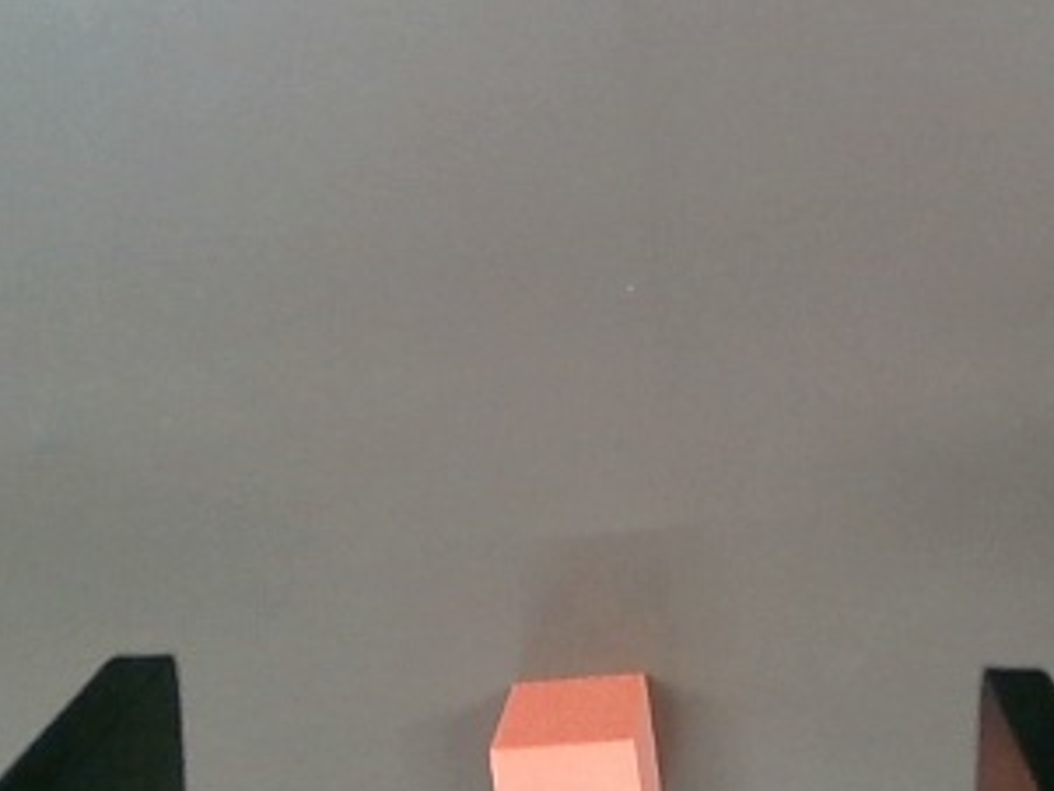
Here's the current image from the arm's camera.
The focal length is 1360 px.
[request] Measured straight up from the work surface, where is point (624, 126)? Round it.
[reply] It's 0.00 meters up.
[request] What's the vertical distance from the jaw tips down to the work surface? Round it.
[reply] The drop is 0.41 meters.
